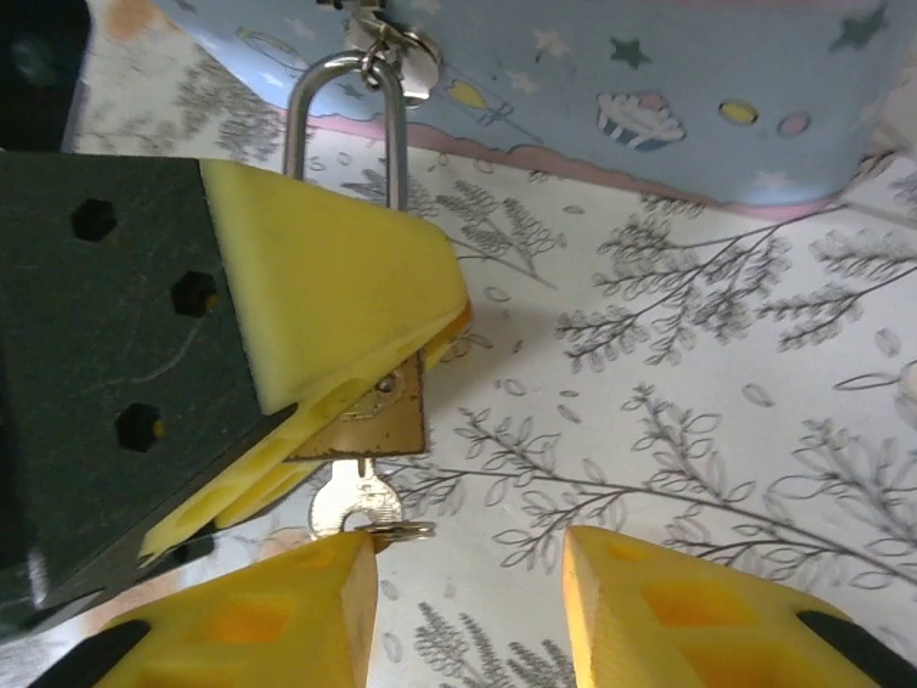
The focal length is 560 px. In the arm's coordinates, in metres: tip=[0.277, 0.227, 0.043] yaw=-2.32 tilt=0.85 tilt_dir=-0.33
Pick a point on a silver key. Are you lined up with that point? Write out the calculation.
Silver key: at (354, 490)
Going straight down, the gripper lands at: (528, 549)
Gap right in the image ≈ -0.023 m
Gap up in the image ≈ 0.011 m
Image right, in the arm's axes = (cos(yaw), sin(yaw)) = (cos(-2.32), sin(-2.32)) = (-0.681, -0.732)
Image up, in the arm's axes = (-sin(yaw), cos(yaw)) = (0.732, -0.681)
Move = gap right · image right + gap up · image up = -0.023 · (-0.681, -0.732) + 0.011 · (0.732, -0.681) = (0.024, 0.009) m
Target = tip + move = (0.277, 0.227) + (0.024, 0.009) = (0.301, 0.236) m
Distance to move = √(0.024² + 0.009²) = 0.026 m
Lined up (within 0.02 m)? 0.026 ≥ 0.02, so no
